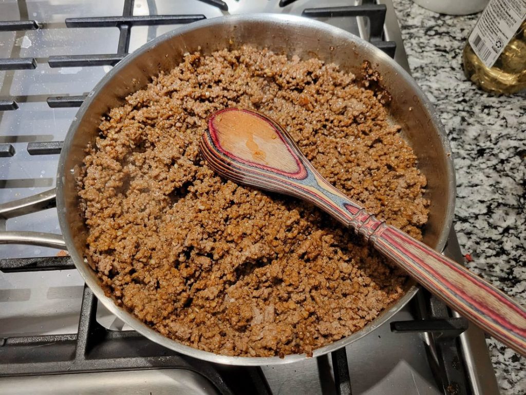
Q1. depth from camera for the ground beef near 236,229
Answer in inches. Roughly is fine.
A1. 14 inches

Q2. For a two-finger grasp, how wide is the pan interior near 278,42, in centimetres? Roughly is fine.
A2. 30 centimetres

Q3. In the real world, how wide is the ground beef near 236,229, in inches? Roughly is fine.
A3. 10 inches

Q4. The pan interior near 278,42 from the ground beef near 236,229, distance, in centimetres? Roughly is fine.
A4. 17 centimetres

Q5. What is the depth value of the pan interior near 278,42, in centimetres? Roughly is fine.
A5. 42 centimetres

